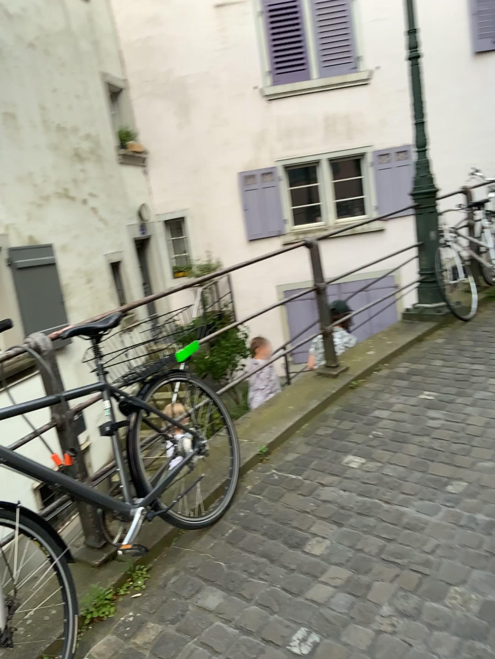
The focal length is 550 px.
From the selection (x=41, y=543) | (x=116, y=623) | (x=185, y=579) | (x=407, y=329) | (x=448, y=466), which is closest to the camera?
(x=41, y=543)

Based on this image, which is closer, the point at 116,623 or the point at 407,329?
the point at 116,623

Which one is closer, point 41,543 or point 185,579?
point 41,543

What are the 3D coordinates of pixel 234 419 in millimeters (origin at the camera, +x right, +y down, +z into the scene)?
(-82, 547, 3281)

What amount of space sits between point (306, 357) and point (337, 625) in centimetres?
266

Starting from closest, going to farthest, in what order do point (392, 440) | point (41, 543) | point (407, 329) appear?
point (41, 543) → point (392, 440) → point (407, 329)

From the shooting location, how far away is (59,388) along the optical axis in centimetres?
208

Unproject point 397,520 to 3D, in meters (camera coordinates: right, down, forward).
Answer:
(0.61, 0.79, 2.26)

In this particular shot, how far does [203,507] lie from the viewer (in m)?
2.51

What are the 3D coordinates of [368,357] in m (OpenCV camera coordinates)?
(0.87, 0.22, 3.98)

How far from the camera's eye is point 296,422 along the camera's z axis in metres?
3.22

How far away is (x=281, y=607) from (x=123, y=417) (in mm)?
930

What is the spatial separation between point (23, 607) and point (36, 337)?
936mm

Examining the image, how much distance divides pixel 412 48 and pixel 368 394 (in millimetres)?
2732

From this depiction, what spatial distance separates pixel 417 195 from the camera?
447cm

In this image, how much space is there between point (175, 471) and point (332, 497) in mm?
719

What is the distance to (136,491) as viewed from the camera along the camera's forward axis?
2236 mm

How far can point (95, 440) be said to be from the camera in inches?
89.5

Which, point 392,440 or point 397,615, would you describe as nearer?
point 397,615

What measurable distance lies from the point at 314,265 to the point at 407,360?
97 centimetres

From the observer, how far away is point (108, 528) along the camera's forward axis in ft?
7.45

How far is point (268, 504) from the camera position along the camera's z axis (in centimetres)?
250

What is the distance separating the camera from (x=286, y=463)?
9.23 ft
